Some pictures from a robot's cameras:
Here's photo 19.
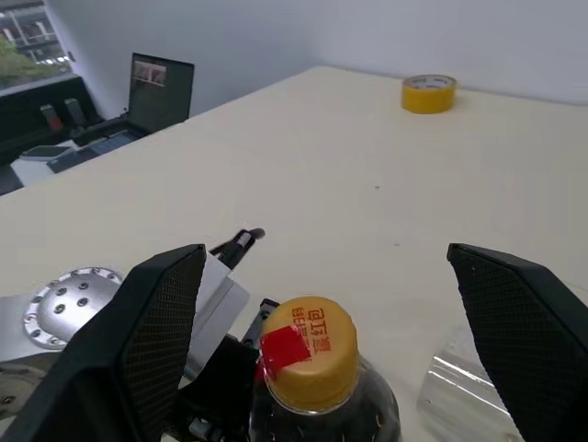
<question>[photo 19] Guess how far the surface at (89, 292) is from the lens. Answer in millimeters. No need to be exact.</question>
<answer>193 millimeters.</answer>
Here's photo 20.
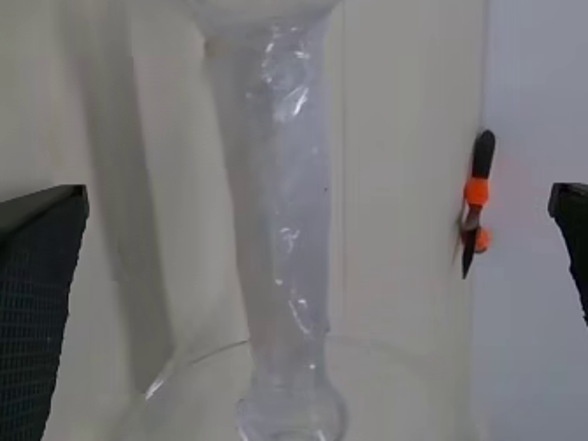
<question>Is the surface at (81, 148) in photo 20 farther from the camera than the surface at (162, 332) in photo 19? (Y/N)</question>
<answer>Y.</answer>
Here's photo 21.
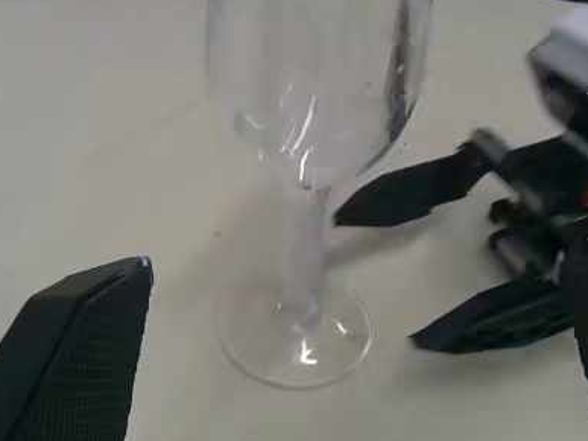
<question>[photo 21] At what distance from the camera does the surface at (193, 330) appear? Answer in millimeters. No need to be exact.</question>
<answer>261 millimeters.</answer>
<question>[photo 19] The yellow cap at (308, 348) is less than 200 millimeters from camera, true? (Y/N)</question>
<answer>Y.</answer>
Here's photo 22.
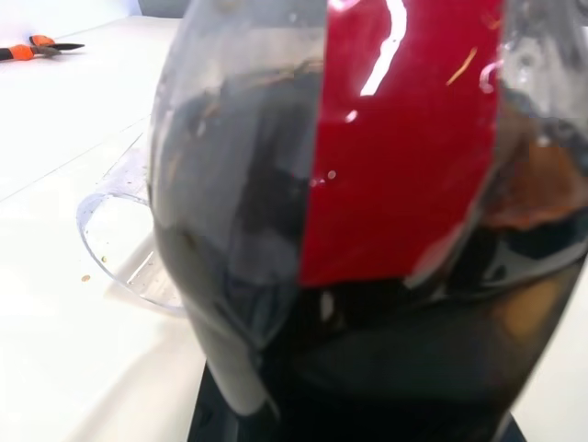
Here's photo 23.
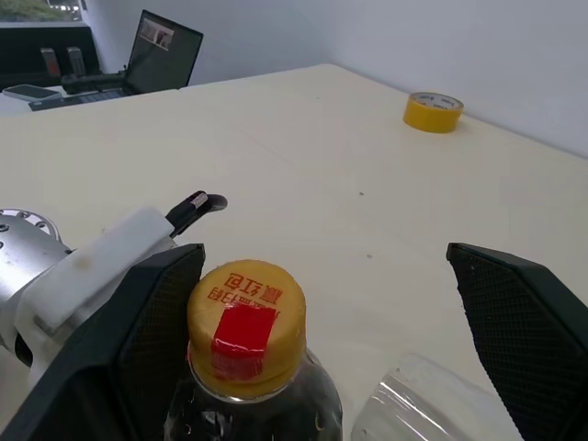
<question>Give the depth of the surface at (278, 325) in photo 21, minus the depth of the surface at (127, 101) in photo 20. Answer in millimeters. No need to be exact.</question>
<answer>136 millimeters.</answer>
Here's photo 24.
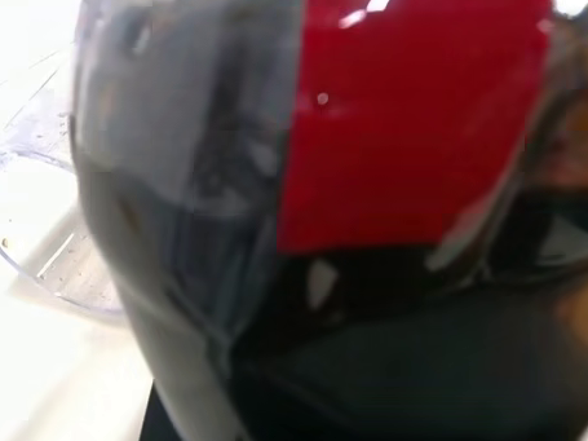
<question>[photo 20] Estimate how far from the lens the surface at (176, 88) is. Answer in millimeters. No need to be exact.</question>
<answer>136 millimeters.</answer>
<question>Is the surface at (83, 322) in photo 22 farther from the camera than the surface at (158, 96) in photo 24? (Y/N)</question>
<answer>Y.</answer>
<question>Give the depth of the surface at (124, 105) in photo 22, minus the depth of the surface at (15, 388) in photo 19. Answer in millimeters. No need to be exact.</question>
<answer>159 millimeters.</answer>
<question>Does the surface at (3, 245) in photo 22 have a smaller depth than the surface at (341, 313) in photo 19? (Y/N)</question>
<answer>N.</answer>
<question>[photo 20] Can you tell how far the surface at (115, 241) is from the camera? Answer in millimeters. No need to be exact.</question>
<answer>133 millimeters.</answer>
